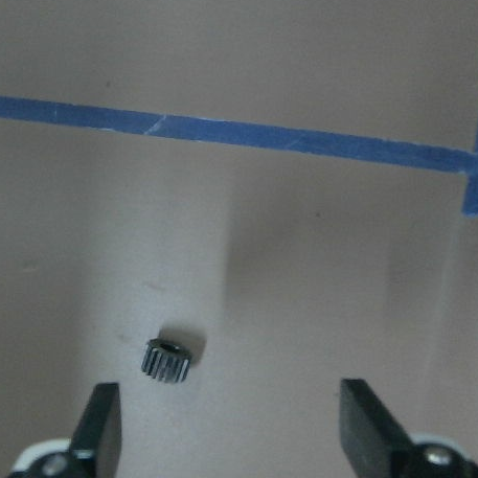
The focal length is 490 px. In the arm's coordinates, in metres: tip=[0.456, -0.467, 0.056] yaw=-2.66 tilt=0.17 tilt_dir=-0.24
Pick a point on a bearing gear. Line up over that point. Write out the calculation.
Bearing gear: at (167, 361)
Going straight down, the gripper lands at: (236, 354)
Offset right in the image ≈ -0.032 m
Offset up in the image ≈ -0.003 m
Image right, in the arm's axes = (cos(yaw), sin(yaw)) = (cos(-2.66), sin(-2.66)) = (-0.886, -0.463)
Image up, in the arm's axes = (-sin(yaw), cos(yaw)) = (0.463, -0.886)
Move = offset right · image right + offset up · image up = -0.032 · (-0.886, -0.463) + (-0.003) · (0.463, -0.886) = (0.027, 0.017) m
New position = tip + move = (0.456, -0.467) + (0.027, 0.017) = (0.483, -0.450) m
Distance to move = √(0.027² + 0.017²) = 0.032 m
Lined up already (within 0.02 m)? 0.032 ≥ 0.02, so no
